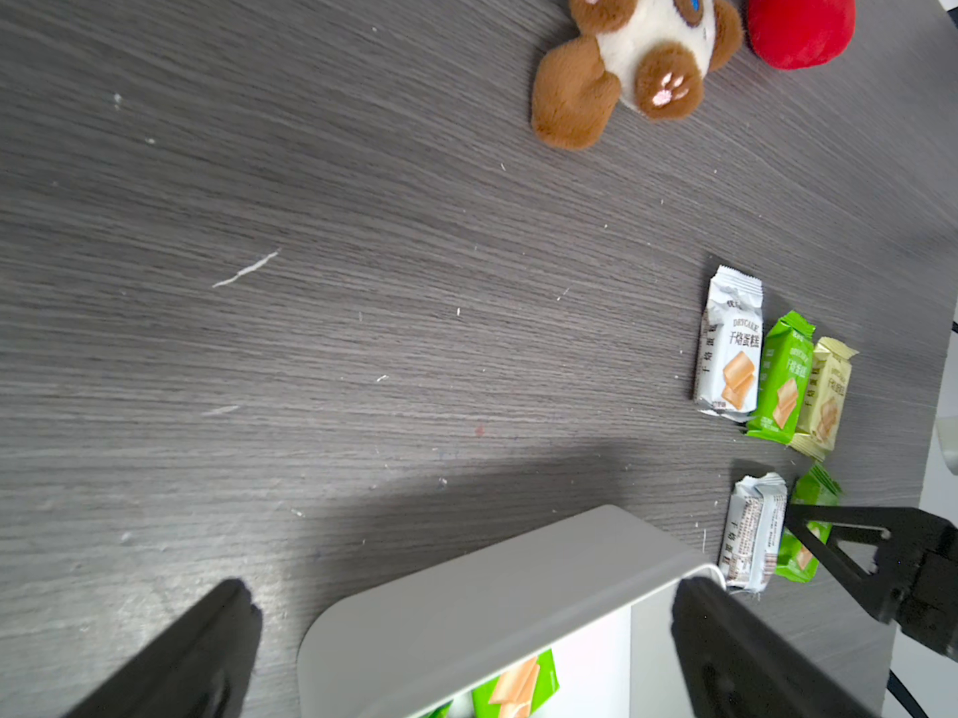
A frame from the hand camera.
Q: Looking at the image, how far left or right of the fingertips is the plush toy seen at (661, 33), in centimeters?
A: 8.9 centimeters to the right.
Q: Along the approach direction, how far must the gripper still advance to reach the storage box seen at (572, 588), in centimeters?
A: ~6.0 centimeters.
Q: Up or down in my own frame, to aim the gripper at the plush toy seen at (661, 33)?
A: Up.
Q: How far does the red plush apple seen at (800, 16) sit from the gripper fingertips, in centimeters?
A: ~33.8 centimeters.
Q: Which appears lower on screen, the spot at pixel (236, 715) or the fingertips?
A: The spot at pixel (236, 715).
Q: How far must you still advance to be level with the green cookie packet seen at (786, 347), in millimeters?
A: ~205 millimeters.
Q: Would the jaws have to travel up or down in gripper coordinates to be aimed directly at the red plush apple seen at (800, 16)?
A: Up.
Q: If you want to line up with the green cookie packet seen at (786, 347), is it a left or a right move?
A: Right.
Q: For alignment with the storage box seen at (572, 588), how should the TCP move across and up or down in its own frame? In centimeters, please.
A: 4.9 centimeters to the right, then 7.2 centimeters down.
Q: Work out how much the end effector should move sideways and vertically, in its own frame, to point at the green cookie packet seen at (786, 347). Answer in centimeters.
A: 22.3 centimeters to the right, then 4.2 centimeters down.
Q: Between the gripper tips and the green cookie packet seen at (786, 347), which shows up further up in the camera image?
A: The green cookie packet seen at (786, 347).
